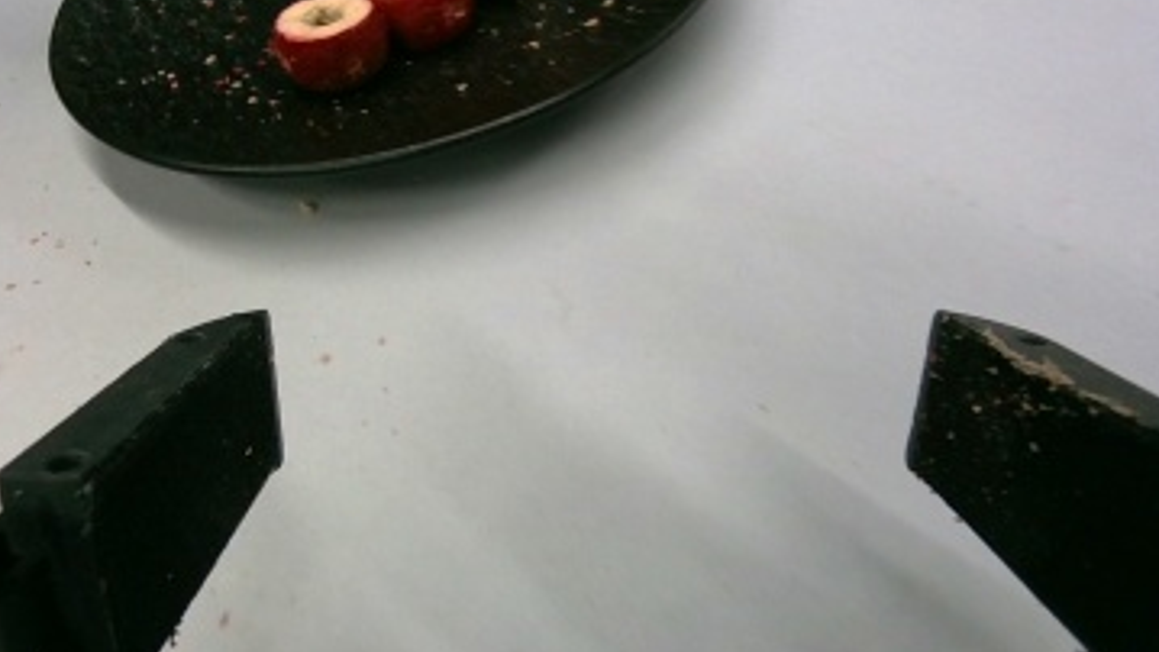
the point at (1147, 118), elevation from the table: 0 mm
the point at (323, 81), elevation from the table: 17 mm
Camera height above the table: 124 mm
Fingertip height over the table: 30 mm
